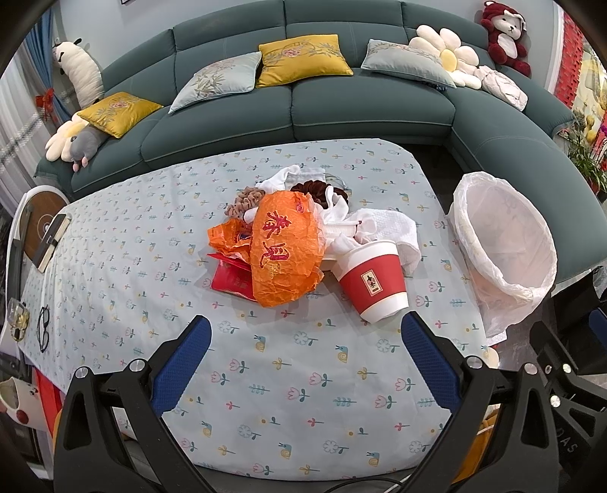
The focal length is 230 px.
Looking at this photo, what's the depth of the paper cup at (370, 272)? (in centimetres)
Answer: The depth is 25.3 centimetres.
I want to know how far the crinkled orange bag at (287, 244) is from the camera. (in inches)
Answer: Its depth is about 9.8 inches.
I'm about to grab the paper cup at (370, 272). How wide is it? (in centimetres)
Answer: 7.1 centimetres
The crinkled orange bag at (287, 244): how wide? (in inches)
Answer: Something like 3.3 inches.
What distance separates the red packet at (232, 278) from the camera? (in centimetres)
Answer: It's roughly 30.2 centimetres from the lens.
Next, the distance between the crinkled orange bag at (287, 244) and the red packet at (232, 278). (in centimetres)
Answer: Just about 10.5 centimetres.
